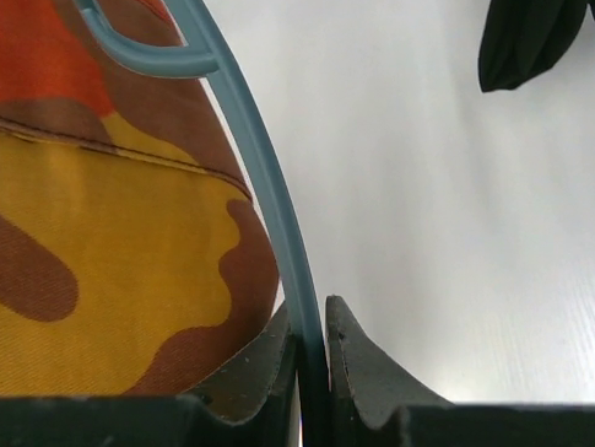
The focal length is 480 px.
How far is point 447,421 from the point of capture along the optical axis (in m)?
0.033

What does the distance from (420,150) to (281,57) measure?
8.07 inches

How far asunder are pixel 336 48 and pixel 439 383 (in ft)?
1.189

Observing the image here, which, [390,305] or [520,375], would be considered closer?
[520,375]

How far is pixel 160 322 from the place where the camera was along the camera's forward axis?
0.133 metres

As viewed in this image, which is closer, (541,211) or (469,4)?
(541,211)

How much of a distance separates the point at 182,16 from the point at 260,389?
0.265 ft

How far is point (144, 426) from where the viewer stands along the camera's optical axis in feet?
0.110

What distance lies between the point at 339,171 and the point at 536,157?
0.621 ft

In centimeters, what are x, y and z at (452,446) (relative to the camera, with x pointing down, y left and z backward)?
(1.5, -1.1, -3.2)

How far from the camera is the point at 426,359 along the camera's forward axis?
428mm

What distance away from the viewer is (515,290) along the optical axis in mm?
405

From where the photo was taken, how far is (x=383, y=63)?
1.645ft

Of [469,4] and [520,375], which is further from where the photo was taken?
[469,4]

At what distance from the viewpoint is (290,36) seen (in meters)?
0.560

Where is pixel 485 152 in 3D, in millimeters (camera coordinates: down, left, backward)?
(-66, -175, -438)

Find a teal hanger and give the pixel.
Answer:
[257,186]

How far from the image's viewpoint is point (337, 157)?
50.4 cm
